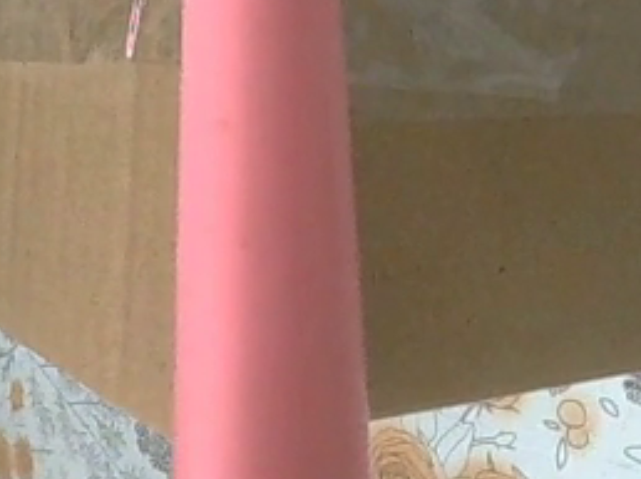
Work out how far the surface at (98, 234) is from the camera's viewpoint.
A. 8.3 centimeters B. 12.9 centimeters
B
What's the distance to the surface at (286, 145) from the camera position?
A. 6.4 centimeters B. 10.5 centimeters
A
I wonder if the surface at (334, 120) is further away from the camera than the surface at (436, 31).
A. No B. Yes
A
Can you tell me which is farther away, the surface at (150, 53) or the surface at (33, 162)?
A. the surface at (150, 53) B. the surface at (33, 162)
B
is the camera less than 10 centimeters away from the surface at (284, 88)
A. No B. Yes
B
